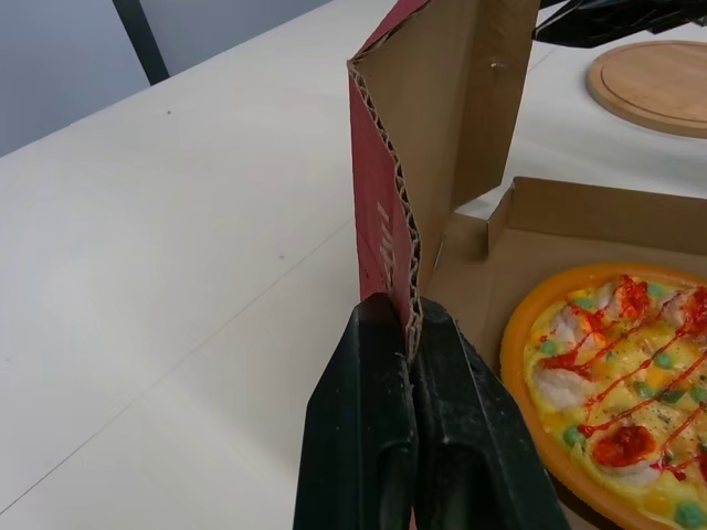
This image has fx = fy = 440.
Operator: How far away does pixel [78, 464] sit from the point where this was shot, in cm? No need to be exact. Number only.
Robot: 26
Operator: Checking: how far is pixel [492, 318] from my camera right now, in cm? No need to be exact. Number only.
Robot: 28
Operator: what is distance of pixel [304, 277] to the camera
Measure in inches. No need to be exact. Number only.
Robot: 13
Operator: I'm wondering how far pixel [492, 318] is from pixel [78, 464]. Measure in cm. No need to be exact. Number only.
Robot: 27
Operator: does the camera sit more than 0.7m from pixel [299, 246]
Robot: No
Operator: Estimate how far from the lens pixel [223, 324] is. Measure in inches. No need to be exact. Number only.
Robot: 12
